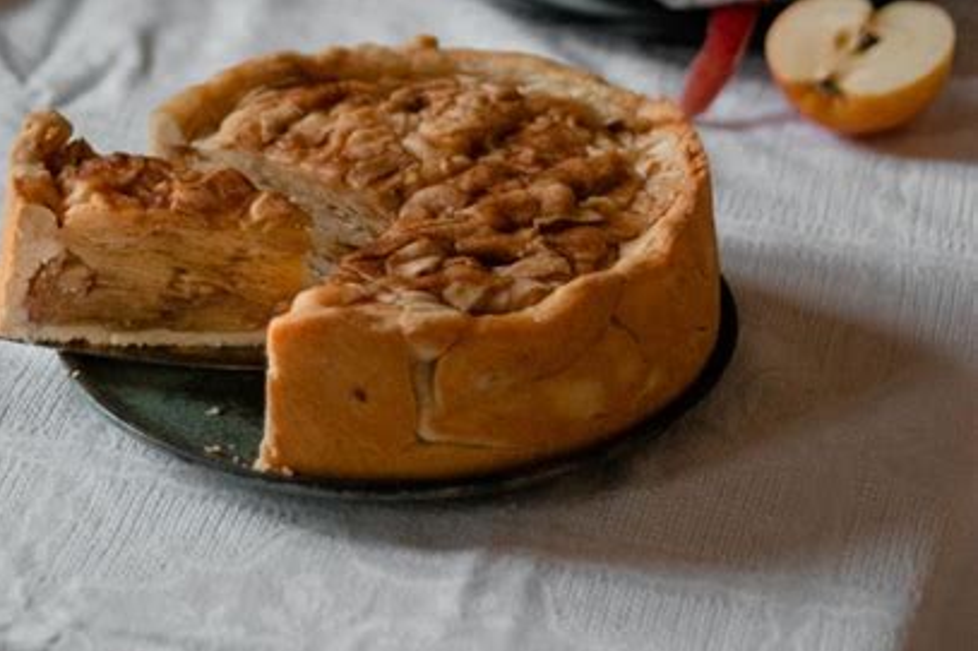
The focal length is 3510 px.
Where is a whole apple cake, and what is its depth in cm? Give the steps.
Location: (388, 248)
Endpoints: (6, 227), (719, 284)
Apparent size = √((719 − 6)² + (284 − 227)²) = 715 px
Actual size ≈ 23.7 cm
Depth = focal length × actual size / apparent size = 3510 × 23.7 / 715 = 116.3 cm
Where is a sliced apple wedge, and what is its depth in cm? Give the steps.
Location: (861, 58)
Endpoints: (765, 56), (950, 61)
Apparent size = √((950 − 765)² + (61 − 56)²) = 185 px
Actual size ≈ 7.0 cm
Depth = focal length × actual size / apparent size = 3510 × 7.0 / 185 = 132.8 cm
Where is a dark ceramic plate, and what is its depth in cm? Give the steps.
Location: (239, 423)
Endpoints: (80, 385), (700, 399)
Apparent size = √((700 − 80)² + (399 − 385)²) = 620 px
Actual size ≈ 20.3 cm
Depth = focal length × actual size / apparent size = 3510 × 20.3 / 620 = 114.9 cm
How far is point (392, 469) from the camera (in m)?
1.110
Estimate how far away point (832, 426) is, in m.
1.159
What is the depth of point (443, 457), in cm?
111.1
